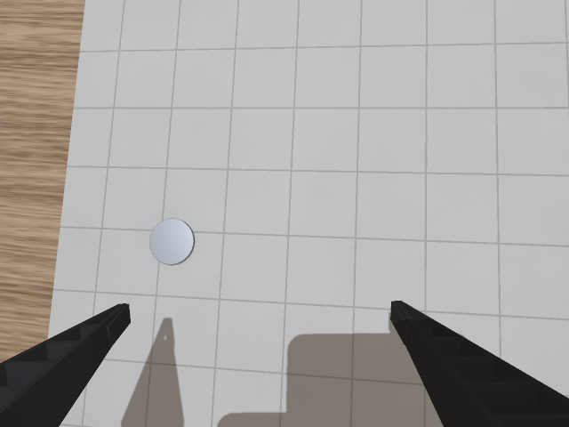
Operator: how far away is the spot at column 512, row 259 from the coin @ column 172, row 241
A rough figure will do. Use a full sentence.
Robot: From the coin @ column 172, row 241 to the spot at column 512, row 259 it is 16 cm.
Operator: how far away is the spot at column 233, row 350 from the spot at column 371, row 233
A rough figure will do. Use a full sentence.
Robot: From the spot at column 371, row 233 to the spot at column 233, row 350 it is 8 cm.
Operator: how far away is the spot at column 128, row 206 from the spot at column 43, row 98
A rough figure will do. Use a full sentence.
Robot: From the spot at column 43, row 98 to the spot at column 128, row 206 it is 8 cm.
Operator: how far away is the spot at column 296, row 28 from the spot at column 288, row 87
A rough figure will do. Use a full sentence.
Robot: From the spot at column 288, row 87 to the spot at column 296, row 28 it is 3 cm.
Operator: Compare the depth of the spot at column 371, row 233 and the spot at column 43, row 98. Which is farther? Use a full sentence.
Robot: Of the spot at column 371, row 233 and the spot at column 43, row 98, the more remote from the camera is the spot at column 43, row 98.
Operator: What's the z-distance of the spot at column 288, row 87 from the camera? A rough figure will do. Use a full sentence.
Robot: The estimated depth of the spot at column 288, row 87 from the camera is 21 cm.
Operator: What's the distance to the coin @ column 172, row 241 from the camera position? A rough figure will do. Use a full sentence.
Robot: Along the camera's viewing axis, the coin @ column 172, row 241 is 20 cm out.
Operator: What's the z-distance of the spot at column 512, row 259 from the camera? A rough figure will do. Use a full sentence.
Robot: The spot at column 512, row 259 lies at roughly 18 cm from the camera.
